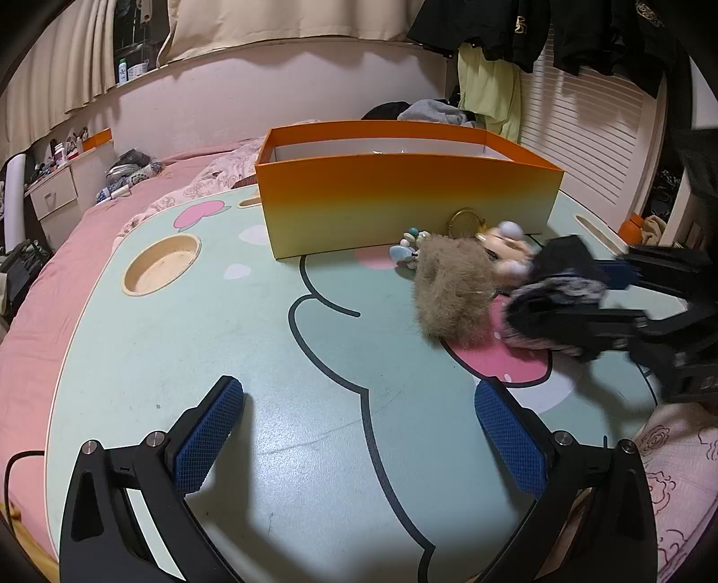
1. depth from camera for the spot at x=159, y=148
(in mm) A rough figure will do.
1013 millimeters
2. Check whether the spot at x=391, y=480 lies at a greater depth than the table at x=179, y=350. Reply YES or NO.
NO
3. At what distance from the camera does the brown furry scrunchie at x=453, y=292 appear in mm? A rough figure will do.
112 millimeters
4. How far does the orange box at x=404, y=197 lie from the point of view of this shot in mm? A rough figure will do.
164 millimeters
